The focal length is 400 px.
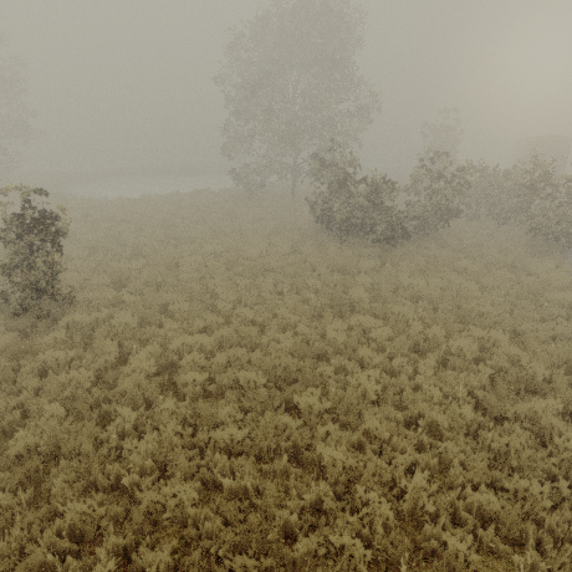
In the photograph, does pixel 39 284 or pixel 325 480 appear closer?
pixel 325 480

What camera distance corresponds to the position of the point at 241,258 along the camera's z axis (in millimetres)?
16265

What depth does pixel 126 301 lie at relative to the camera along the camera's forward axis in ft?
38.4

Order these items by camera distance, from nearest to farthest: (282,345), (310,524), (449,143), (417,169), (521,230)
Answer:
(310,524) < (282,345) < (417,169) < (521,230) < (449,143)

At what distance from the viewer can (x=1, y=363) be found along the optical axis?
8.40 meters

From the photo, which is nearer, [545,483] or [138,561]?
[138,561]

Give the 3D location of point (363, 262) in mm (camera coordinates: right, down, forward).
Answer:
(2982, -889, 15150)

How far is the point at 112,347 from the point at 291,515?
554cm

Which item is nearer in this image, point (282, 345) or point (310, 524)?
point (310, 524)

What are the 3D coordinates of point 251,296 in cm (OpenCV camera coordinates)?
(-104, 32, 1228)

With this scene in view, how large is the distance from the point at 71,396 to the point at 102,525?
334cm

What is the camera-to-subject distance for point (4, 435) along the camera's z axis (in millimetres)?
6826

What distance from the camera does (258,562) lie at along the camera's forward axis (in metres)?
4.38

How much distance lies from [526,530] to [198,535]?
411 centimetres

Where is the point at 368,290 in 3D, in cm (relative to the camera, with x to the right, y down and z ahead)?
(272, 13, 1301)

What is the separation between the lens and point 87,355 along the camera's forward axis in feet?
29.2

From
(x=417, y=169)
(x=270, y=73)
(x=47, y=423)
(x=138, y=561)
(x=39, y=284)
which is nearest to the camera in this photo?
(x=138, y=561)

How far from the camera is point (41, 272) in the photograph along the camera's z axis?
394 inches

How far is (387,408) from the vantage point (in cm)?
698

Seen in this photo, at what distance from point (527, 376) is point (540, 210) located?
41.1 ft

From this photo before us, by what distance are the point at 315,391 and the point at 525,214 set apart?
1527cm

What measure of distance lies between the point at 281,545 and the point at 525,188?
18001mm
